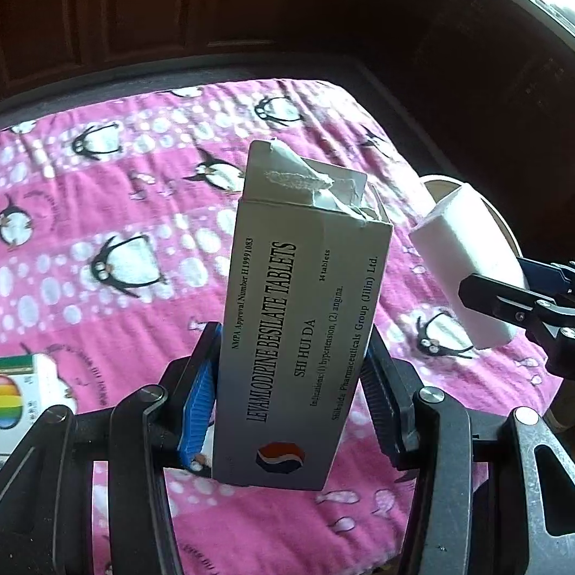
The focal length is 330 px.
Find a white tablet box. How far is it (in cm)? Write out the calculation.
Pixel: (300, 321)
Edge pixels: (225, 307), (370, 334)
Size in pixels = √((370 − 225)² + (334 − 307)²) = 147 px
Real size ≈ 4.5 cm
Depth = focal length × real size / size in pixels = 330 × 4.5 / 147 = 10.1 cm
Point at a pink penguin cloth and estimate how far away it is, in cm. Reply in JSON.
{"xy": [121, 180], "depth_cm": 25.5}
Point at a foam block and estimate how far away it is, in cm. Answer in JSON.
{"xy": [457, 267], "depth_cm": 16.2}
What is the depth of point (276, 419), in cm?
10.4
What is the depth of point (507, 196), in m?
1.013
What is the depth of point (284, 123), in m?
0.335
